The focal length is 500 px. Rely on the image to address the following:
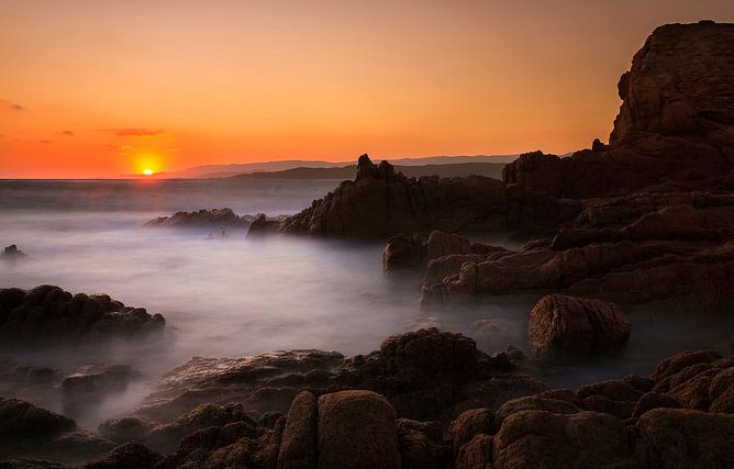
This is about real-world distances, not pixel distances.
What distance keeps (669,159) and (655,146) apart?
1080 millimetres

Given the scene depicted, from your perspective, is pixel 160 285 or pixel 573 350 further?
pixel 160 285

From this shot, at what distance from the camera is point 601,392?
5.24 metres

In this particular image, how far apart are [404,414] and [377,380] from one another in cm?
76

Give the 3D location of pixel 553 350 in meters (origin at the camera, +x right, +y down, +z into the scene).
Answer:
(3.09, 1.93, 8.36)

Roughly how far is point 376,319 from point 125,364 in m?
5.69

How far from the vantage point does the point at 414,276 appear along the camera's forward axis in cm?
1578

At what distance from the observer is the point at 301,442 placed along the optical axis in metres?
4.26

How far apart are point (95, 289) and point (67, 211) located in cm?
4758

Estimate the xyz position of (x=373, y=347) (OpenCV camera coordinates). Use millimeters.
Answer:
(132, 2391, 10735)

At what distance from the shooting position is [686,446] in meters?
3.47

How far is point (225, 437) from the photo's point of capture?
5.31 metres

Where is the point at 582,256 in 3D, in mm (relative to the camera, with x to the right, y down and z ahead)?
(4807, 489, 11144)

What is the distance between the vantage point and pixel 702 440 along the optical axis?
3454 millimetres

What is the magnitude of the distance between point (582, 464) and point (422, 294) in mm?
9260

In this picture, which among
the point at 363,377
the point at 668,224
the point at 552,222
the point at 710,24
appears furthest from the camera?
the point at 710,24

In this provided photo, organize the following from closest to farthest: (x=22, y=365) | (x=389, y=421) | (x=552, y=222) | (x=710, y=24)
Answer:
(x=389, y=421) < (x=22, y=365) < (x=552, y=222) < (x=710, y=24)

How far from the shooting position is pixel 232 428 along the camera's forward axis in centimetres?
536

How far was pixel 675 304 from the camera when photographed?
9.92 m

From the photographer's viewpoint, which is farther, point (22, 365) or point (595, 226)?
point (595, 226)

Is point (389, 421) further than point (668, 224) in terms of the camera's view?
No

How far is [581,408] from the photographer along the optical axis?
187 inches

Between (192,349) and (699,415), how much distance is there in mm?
9566
